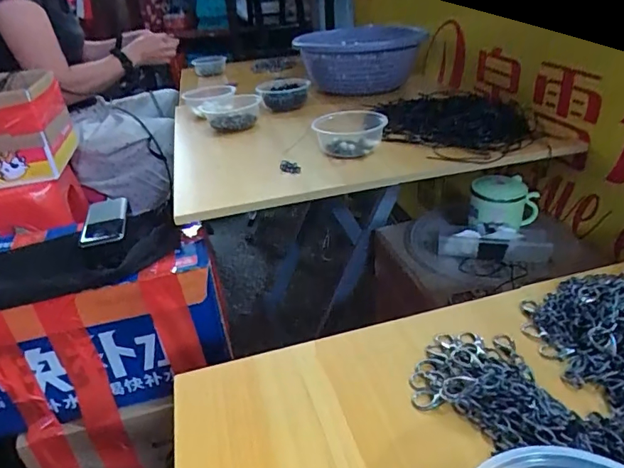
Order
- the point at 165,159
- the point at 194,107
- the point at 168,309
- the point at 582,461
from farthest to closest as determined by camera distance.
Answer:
the point at 165,159 → the point at 194,107 → the point at 168,309 → the point at 582,461

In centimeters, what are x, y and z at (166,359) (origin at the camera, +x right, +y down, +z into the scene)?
(-19.4, 16.7, 63.7)

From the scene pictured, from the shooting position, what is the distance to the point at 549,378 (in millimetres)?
330

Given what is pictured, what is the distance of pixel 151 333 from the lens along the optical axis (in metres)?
0.606

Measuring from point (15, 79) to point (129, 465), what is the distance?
31.64 inches

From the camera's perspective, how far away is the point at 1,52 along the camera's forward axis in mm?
1044

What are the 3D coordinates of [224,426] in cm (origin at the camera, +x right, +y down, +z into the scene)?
(-5.9, 13.1, 32.5)

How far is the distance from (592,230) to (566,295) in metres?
0.391

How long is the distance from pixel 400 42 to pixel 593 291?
0.646 metres

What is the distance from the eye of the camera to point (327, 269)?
1.431 meters

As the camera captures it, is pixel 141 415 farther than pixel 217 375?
Yes

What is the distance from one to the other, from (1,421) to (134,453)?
0.176m

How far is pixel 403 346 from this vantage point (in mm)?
370

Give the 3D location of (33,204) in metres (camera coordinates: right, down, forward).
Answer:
(-0.521, -0.055, 0.893)

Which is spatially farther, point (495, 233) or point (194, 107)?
point (194, 107)

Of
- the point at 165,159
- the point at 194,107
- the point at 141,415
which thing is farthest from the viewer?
the point at 165,159

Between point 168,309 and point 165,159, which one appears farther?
point 165,159

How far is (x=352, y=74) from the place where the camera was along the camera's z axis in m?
0.930

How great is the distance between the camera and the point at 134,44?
1.366 m

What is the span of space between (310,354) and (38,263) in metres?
0.432

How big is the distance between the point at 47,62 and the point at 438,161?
0.927 meters

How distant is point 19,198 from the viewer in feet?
2.929

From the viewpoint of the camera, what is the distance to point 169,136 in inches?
46.49
